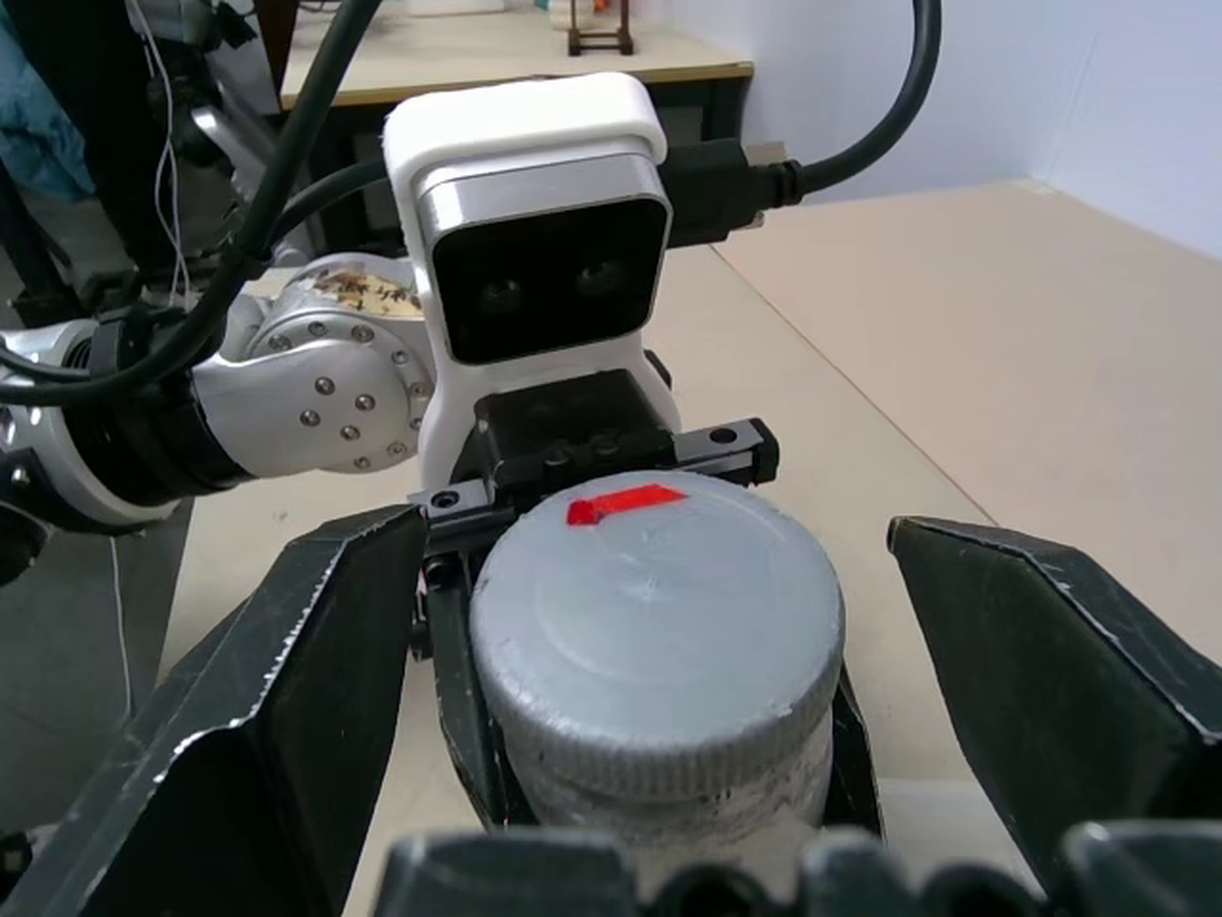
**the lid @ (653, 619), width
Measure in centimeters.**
4.5cm

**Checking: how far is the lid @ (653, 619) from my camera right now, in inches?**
3.5in

